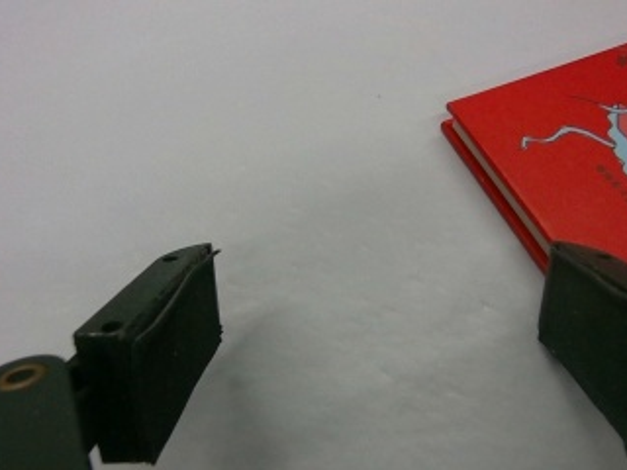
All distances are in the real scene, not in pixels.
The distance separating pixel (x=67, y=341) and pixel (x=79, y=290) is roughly 1.5 cm.
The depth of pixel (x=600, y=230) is 9.6 cm.
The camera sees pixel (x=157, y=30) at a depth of 19.1 cm.
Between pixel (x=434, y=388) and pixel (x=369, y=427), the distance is 1.7 cm.
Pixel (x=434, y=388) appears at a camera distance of 9.6 cm.
